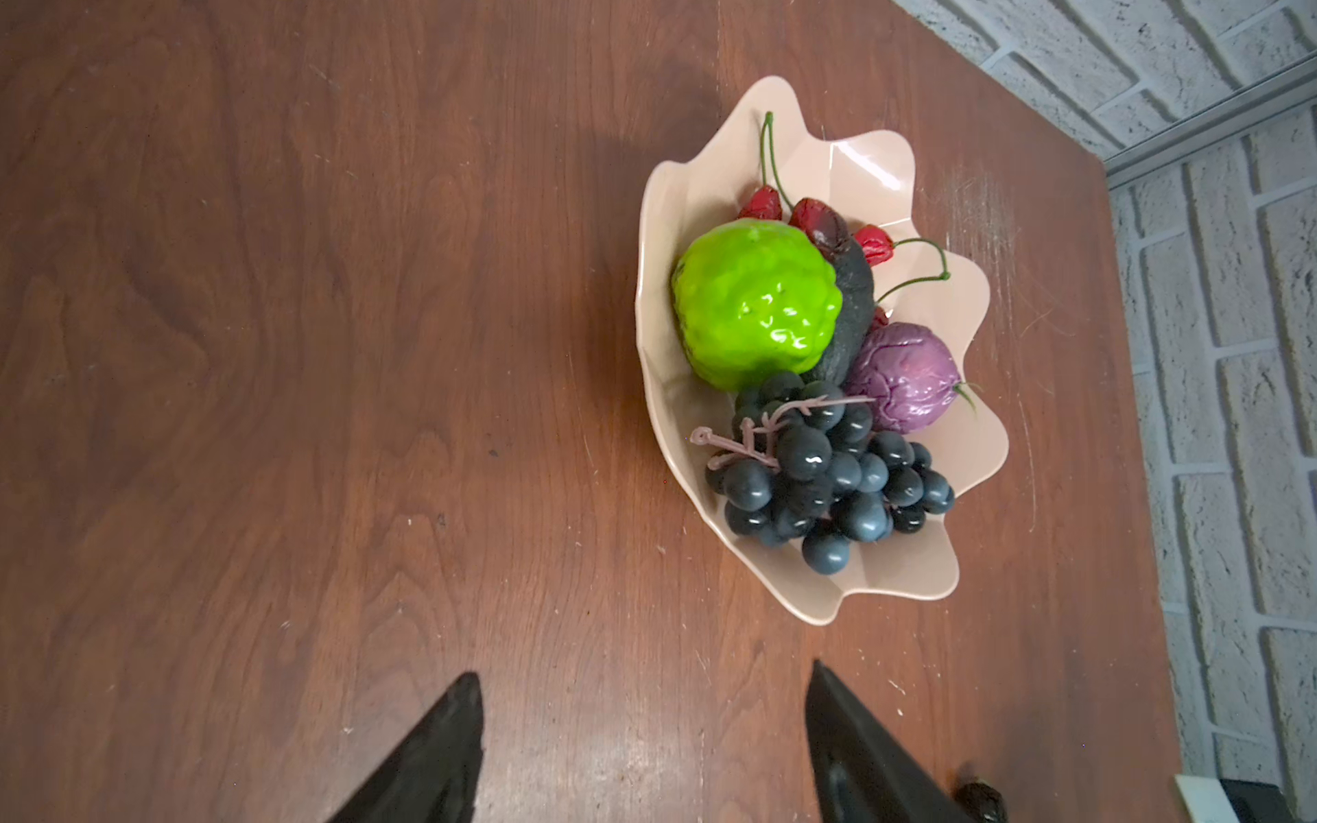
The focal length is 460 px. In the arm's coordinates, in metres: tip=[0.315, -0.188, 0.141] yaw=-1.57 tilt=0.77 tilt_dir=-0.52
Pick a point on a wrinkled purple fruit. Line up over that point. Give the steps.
Wrinkled purple fruit: pixel (903, 370)
Going straight down, the gripper lands at: (516, 598)
Gap right in the picture ≈ 0.189 m
Gap up in the picture ≈ 0.107 m
Picture right, in the arm's axes = (cos(yaw), sin(yaw)) = (cos(-1.57), sin(-1.57)) = (0.001, -1.000)
Picture up, in the arm's axes = (-sin(yaw), cos(yaw)) = (1.000, 0.001)
Move = gap right * picture right + gap up * picture up = 0.189 * (0.001, -1.000) + 0.107 * (1.000, 0.001) = (0.107, -0.189) m
New position = tip + move = (0.315, -0.188) + (0.107, -0.189) = (0.422, -0.377) m
Distance to move = sqrt(0.107^2 + (-0.189)^2) = 0.217 m
Lined up to begin with (within 0.02 m)? 0.217 >= 0.02, so no
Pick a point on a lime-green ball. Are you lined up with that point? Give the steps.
Lime-green ball: pixel (756, 295)
Going straight down, the gripper lands at: (516, 598)
Gap right in the picture ≈ 0.086 m
Gap up in the picture ≈ 0.124 m
Picture right, in the arm's axes = (cos(yaw), sin(yaw)) = (cos(-1.57), sin(-1.57)) = (0.001, -1.000)
Picture up, in the arm's axes = (-sin(yaw), cos(yaw)) = (1.000, 0.001)
Move = gap right * picture right + gap up * picture up = 0.086 * (0.001, -1.000) + 0.124 * (1.000, 0.001) = (0.124, -0.086) m
New position = tip + move = (0.315, -0.188) + (0.124, -0.086) = (0.439, -0.274) m
Distance to move = sqrt(0.124^2 + (-0.086)^2) = 0.151 m
Lined up (within 0.02 m)? 0.151 >= 0.02, so no
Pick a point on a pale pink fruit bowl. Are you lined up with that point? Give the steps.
Pale pink fruit bowl: pixel (857, 173)
Going straight down, the gripper lands at: (516, 598)
Gap right in the picture ≈ 0.191 m
Gap up in the picture ≈ 0.233 m
Picture right, in the arm's axes = (cos(yaw), sin(yaw)) = (cos(-1.57), sin(-1.57)) = (0.001, -1.000)
Picture up, in the arm's axes = (-sin(yaw), cos(yaw)) = (1.000, 0.001)
Move = gap right * picture right + gap up * picture up = 0.191 * (0.001, -1.000) + 0.233 * (1.000, 0.001) = (0.233, -0.191) m
New position = tip + move = (0.315, -0.188) + (0.233, -0.191) = (0.548, -0.379) m
Distance to move = sqrt(0.233^2 + (-0.191)^2) = 0.301 m
Lined up (within 0.02 m)? 0.301 >= 0.02, so no
